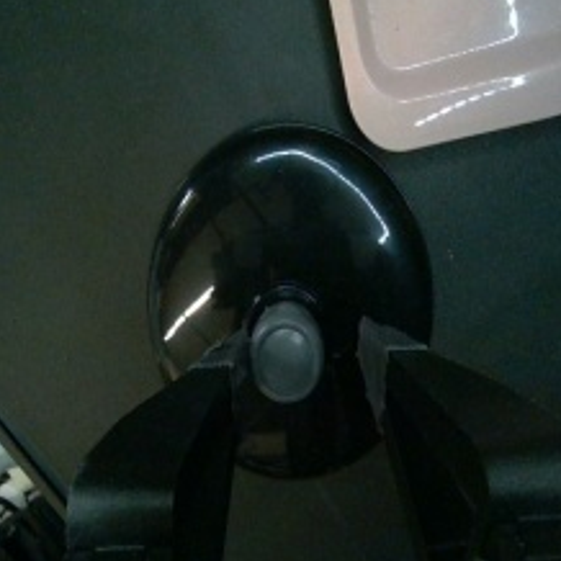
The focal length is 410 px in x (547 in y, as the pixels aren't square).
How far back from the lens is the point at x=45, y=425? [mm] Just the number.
204
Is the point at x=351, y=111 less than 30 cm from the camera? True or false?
true
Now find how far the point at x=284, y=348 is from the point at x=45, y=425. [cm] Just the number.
14.3
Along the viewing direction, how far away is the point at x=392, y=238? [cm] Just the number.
15.1
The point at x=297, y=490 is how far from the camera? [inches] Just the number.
7.8
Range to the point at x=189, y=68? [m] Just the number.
0.161
